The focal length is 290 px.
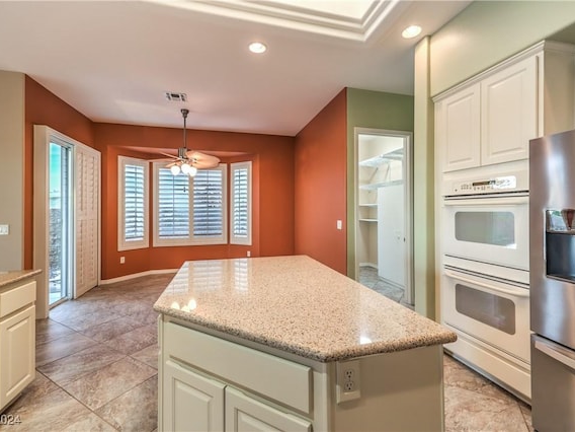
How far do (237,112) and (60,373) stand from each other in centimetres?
360

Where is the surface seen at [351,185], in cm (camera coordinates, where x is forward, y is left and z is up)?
(342, -75, 36)

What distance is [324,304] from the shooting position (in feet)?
4.26

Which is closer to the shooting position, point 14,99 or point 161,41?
point 161,41

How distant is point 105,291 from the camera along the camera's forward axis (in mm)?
4524

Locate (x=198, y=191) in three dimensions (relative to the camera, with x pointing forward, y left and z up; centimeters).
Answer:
(585, 177, 49)

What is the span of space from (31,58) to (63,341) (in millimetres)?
2749

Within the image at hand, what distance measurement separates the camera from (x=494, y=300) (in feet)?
6.60

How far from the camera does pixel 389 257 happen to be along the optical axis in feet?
15.3

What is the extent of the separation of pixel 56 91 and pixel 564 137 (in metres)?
4.86

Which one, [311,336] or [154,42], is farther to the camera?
[154,42]

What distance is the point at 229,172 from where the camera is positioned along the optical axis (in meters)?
5.99

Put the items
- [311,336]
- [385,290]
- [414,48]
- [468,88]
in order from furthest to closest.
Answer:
[385,290] > [414,48] > [468,88] > [311,336]

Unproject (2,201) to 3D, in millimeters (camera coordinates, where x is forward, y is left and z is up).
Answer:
(3050, 2967, 152)

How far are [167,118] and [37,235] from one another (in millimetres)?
2389

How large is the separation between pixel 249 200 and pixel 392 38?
3.83 m

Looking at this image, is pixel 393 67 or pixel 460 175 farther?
pixel 393 67

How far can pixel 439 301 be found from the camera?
2.48 m

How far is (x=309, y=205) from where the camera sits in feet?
15.5

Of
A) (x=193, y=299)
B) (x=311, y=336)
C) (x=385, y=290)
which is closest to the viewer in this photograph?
(x=311, y=336)

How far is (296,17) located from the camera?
2332mm

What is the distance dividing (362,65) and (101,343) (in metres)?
3.75

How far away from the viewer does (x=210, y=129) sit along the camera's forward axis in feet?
17.4
